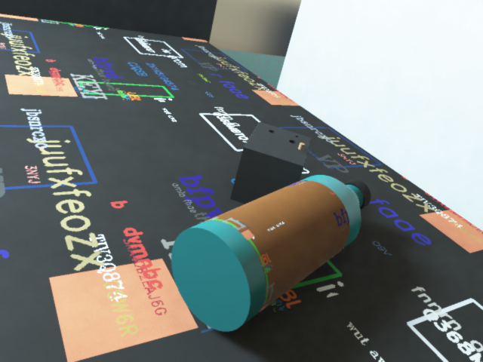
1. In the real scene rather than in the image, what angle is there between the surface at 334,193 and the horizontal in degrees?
17
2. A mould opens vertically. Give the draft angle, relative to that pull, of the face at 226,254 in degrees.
0
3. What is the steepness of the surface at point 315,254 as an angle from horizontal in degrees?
73
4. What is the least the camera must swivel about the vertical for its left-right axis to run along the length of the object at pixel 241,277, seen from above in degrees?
49
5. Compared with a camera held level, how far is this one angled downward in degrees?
28
